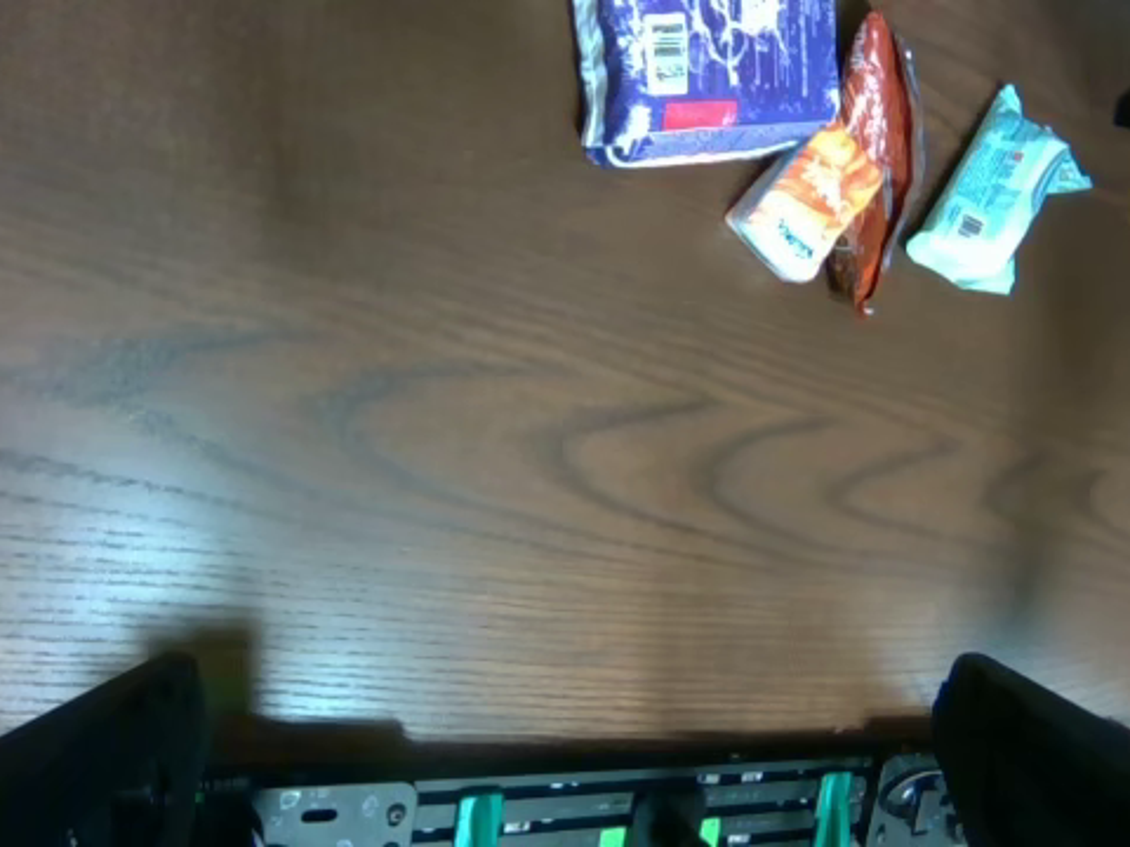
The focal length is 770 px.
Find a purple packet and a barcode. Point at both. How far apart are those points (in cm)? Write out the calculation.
Purple packet: at (712, 74), depth ≈ 34.7 cm
Barcode: at (665, 50), depth ≈ 33.7 cm
Offset across the image ≈ 2.4 cm
Depth offset = 34.7 - 33.7 = 1.0 cm
Straight-line distance = sqrt(offset across the image^2 + depth offset^2) = sqrt(2.4^2 + 1.0^2) = 2.6 cm
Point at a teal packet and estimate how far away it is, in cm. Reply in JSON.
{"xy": [1020, 168], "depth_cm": 46.2}
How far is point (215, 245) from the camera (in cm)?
32.3
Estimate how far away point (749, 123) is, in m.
0.361
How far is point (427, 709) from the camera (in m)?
0.389
